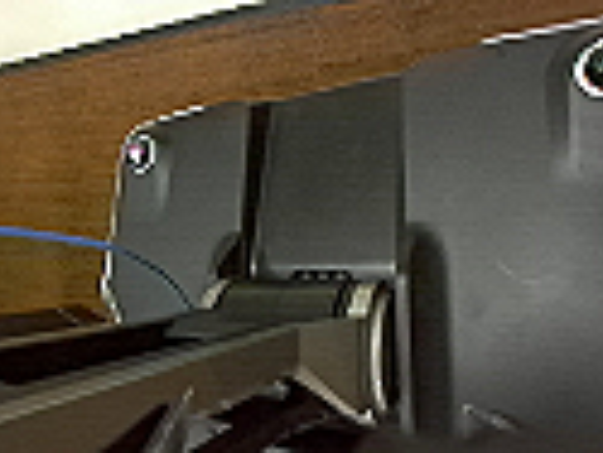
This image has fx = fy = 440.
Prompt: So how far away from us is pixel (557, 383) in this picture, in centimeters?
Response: It's about 37.3 cm away.

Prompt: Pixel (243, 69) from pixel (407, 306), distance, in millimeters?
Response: My estimate is 639 mm.

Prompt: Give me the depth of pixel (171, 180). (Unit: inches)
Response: Its depth is about 23.1 in.

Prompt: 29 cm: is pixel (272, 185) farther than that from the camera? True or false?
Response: true

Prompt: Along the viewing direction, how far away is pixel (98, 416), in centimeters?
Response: Somewhere near 14.6 cm.

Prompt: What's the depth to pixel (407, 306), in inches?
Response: Close to 15.1 in.

